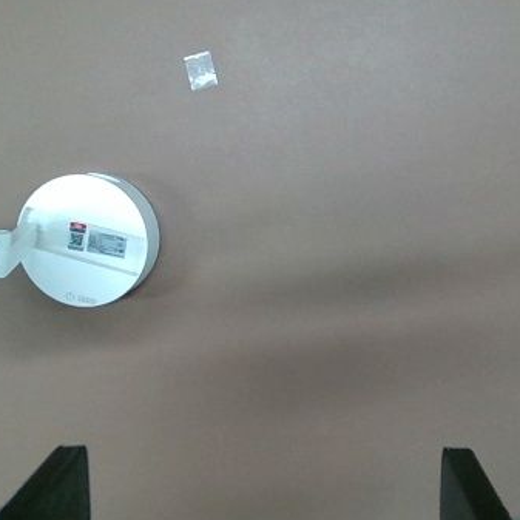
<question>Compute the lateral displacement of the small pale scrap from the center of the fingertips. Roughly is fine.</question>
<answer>left 8 centimetres</answer>
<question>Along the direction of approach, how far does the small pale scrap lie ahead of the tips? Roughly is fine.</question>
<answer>about 38 centimetres</answer>
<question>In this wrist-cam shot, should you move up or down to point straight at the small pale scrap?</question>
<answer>up</answer>
